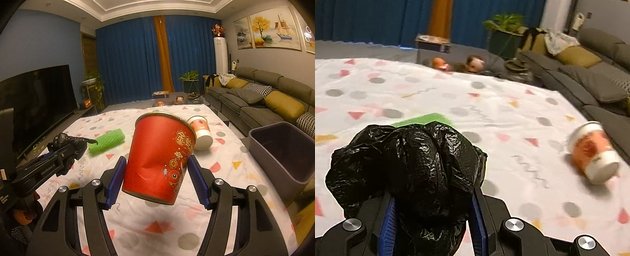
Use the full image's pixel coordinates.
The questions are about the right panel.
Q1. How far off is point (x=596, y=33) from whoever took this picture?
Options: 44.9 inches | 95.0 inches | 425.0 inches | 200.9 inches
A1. 95.0 inches

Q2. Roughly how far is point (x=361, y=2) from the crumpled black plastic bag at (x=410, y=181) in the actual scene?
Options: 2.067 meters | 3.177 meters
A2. 3.177 meters

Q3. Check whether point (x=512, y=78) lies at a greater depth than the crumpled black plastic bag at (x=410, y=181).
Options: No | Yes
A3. Yes

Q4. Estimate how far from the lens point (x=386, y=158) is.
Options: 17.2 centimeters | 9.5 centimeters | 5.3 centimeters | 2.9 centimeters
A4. 9.5 centimeters

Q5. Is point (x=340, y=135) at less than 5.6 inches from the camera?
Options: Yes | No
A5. No

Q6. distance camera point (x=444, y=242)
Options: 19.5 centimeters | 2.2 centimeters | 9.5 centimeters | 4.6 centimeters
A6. 9.5 centimeters

